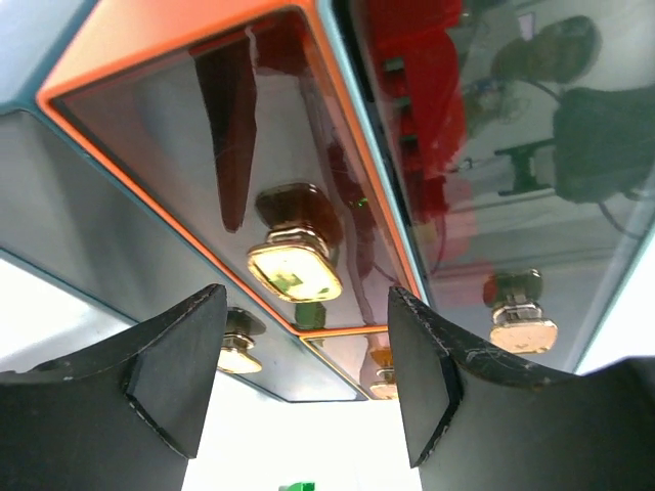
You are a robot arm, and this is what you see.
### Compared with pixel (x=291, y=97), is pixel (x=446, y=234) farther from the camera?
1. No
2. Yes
2

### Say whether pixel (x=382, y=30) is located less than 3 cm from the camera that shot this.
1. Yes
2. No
2

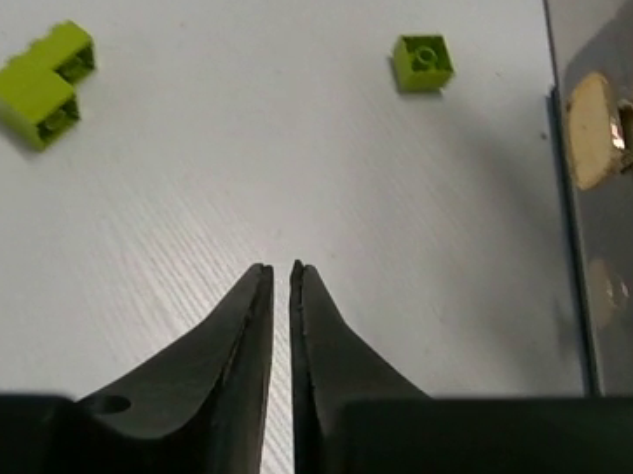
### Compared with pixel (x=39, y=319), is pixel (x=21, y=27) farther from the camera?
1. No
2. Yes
2

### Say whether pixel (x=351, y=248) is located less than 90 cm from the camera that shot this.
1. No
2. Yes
2

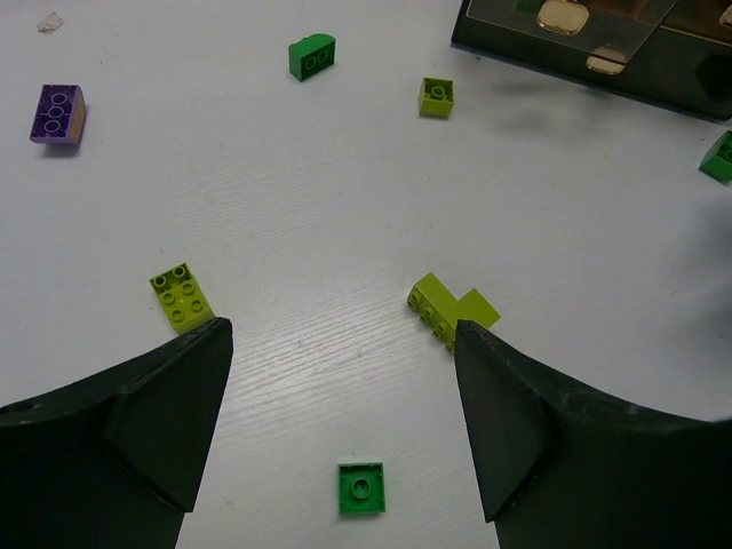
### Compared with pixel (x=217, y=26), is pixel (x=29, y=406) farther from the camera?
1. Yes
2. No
2

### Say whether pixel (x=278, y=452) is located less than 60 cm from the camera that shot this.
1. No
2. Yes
2

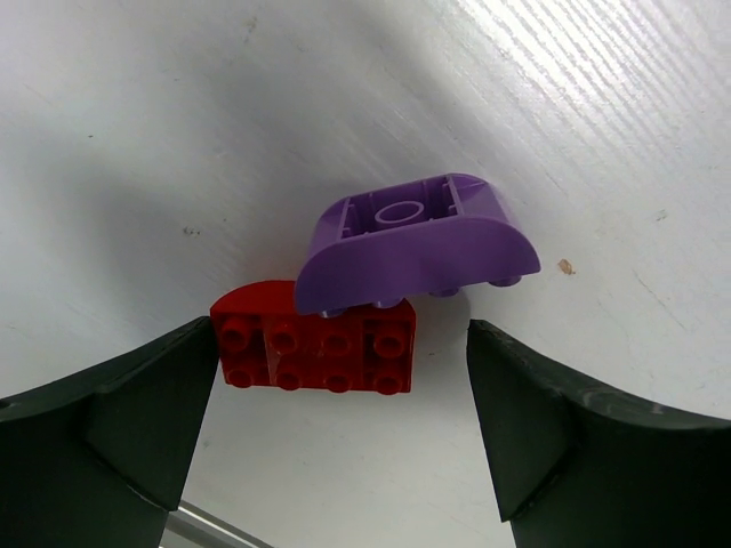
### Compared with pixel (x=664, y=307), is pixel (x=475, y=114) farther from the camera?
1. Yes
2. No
2

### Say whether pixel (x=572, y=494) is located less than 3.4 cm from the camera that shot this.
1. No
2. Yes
1

